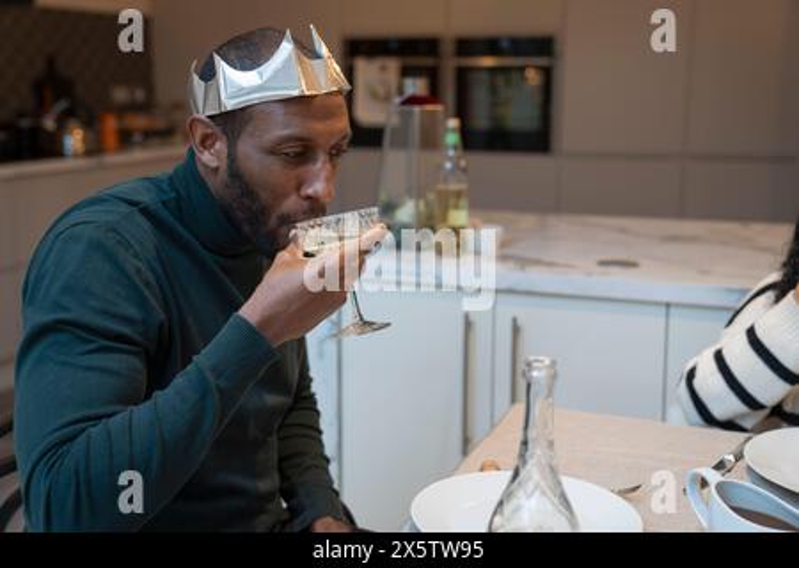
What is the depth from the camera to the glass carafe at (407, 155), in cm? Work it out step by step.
Edges: (420, 78), (403, 228)
Physical span parallel to the image plane ~ 30.5 cm
Apparent span = sqrt((420 - 403)**2 + (228 - 78)**2) = 151 px
Focal length ~ 950 px
Depth = focal length * physical span / apparent span = 950 * 30.5 / 151 = 191.9 cm
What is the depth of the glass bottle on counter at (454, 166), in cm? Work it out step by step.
Edges: (452, 116), (452, 228)
Physical span parallel to the image plane ~ 22.3 cm
Apparent span = 228 - 116 = 112 px
Depth = focal length * physical span / apparent span = 950 * 22.3 / 112 = 189.2 cm
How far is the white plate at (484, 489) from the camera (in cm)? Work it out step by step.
Edges: (409, 507), (635, 507)
Physical span parallel to the image plane ~ 19.3 cm
Apparent span = 635 - 409 = 226 px
Depth = focal length * physical span / apparent span = 950 * 19.3 / 226 = 81.1 cm
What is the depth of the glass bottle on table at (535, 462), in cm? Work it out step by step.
Edges: (533, 356), (533, 532)
Physical span parallel to the image plane ~ 12.7 cm
Apparent span = 532 - 356 = 176 px
Depth = focal length * physical span / apparent span = 950 * 12.7 / 176 = 68.6 cm
